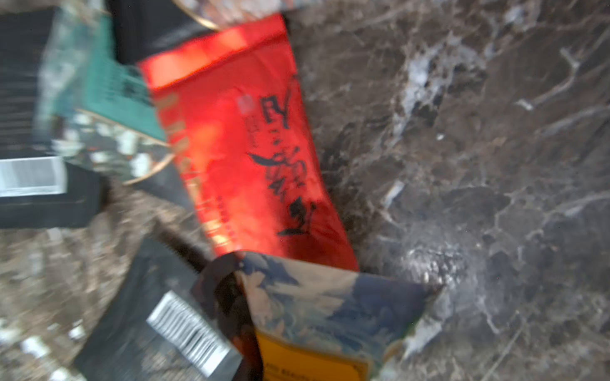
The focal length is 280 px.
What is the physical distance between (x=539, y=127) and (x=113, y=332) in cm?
19.6

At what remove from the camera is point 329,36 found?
0.343ft

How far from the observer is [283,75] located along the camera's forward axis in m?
0.094

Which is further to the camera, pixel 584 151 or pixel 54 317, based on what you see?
pixel 54 317

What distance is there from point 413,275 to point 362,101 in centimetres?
6.5

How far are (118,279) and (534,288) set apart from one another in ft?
0.573

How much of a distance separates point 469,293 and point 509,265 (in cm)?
1.7

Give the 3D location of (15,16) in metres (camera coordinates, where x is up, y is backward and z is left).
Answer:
(0.071, -0.120, 0.127)

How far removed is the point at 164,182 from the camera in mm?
114

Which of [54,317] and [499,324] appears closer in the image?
[499,324]

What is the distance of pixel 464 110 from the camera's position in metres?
0.103

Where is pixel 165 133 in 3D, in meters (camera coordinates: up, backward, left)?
(0.020, -0.102, 0.052)

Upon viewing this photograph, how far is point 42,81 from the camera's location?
0.117m

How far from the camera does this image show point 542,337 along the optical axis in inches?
4.27

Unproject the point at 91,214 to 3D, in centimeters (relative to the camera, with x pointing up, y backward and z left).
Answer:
(-1.0, -12.1, 9.5)

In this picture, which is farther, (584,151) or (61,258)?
(61,258)

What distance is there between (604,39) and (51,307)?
9.80 inches

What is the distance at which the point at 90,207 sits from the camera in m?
0.121

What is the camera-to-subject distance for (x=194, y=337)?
124 mm

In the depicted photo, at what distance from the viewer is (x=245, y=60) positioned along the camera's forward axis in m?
0.096

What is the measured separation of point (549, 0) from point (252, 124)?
4.16 inches
